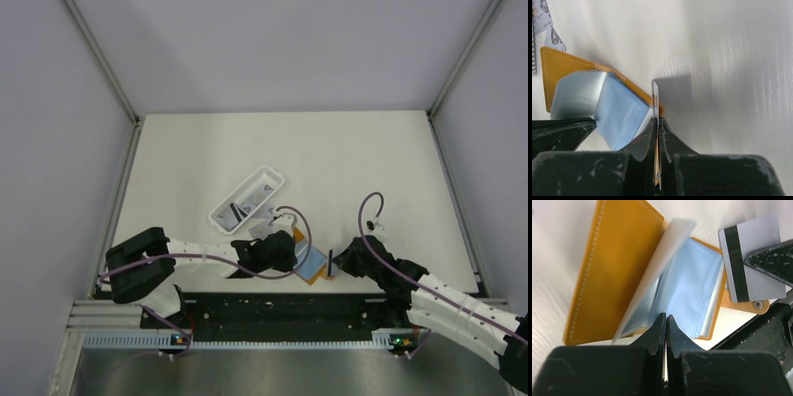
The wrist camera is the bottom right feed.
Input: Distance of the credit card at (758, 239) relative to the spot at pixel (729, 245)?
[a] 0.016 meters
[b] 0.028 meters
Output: [b] 0.028 meters
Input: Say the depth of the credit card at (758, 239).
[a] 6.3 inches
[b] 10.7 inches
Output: [a] 6.3 inches
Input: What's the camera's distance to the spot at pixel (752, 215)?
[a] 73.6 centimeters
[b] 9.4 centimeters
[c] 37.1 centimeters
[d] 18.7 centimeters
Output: [d] 18.7 centimeters
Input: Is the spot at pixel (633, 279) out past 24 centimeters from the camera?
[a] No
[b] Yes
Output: [a] No
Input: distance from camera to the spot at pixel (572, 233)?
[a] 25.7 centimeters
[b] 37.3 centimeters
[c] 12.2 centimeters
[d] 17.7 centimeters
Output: [c] 12.2 centimeters
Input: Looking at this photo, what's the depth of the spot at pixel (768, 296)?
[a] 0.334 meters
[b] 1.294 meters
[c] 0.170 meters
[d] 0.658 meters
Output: [c] 0.170 meters
